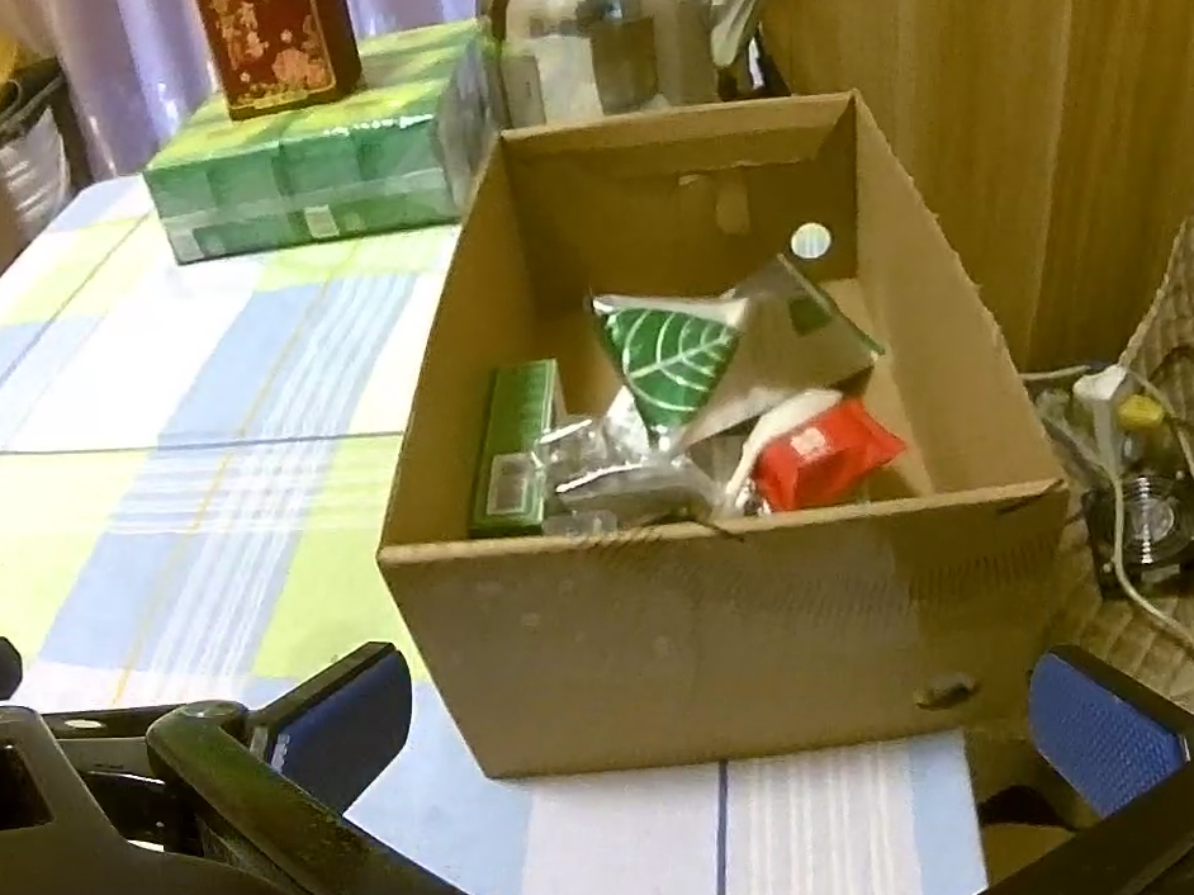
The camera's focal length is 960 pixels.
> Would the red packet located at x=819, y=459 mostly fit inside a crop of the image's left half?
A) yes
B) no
B
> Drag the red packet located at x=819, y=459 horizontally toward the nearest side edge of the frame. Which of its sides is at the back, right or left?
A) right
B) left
B
